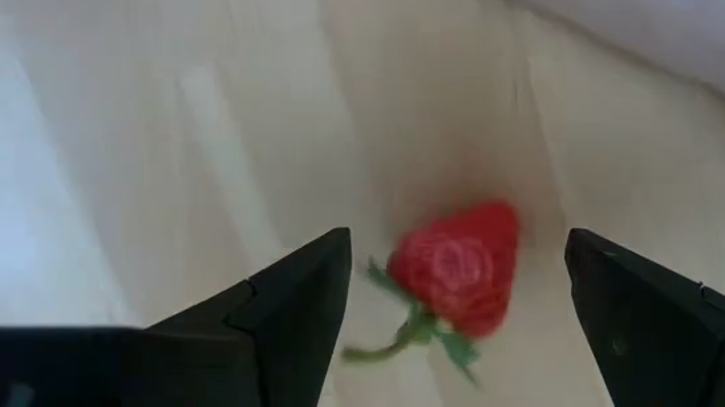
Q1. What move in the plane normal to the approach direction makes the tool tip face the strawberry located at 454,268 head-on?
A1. left 0.1 inches / down 0.0 inches

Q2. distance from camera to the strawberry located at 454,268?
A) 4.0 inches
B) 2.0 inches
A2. A) 4.0 inches

